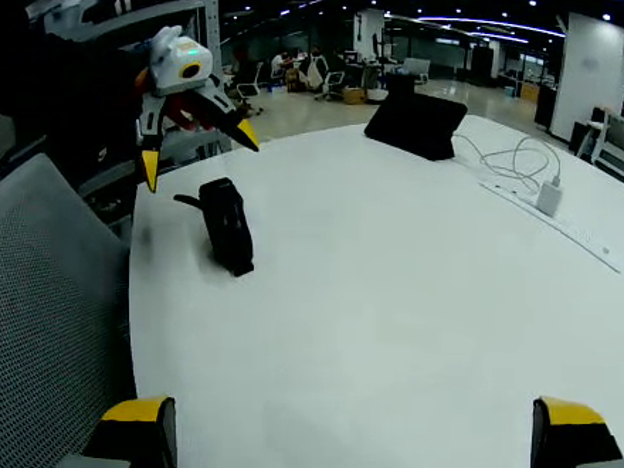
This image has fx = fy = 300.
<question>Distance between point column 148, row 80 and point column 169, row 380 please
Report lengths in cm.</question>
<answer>They're about 33.9 cm apart.</answer>
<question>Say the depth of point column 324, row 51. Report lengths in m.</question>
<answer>Close to 5.011 m.</answer>
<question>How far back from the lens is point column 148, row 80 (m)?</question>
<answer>0.303 m or so.</answer>
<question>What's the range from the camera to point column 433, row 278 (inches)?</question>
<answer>Approximately 11.8 in.</answer>
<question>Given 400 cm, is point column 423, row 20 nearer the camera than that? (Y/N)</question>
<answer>N</answer>
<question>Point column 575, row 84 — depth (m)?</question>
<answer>2.879 m, roughly.</answer>
